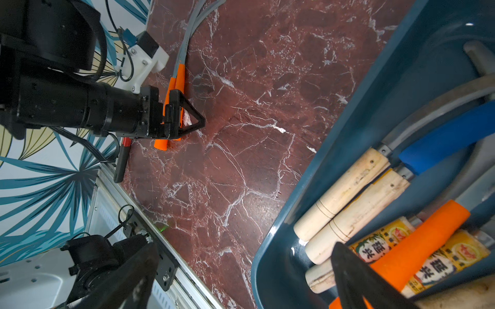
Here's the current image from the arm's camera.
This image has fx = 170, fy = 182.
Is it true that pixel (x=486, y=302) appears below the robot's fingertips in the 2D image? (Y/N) Y
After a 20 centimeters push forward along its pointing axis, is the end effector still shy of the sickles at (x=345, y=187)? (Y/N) N
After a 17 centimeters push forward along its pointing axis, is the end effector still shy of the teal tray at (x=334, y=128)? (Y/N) N
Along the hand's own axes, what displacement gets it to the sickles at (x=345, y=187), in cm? 11.1 centimeters to the right; 3.0 centimeters down; 9.3 centimeters forward
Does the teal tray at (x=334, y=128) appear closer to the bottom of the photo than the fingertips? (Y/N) N
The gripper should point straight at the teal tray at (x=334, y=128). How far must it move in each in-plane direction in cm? 8.0 centimeters to the right; 3.7 centimeters up
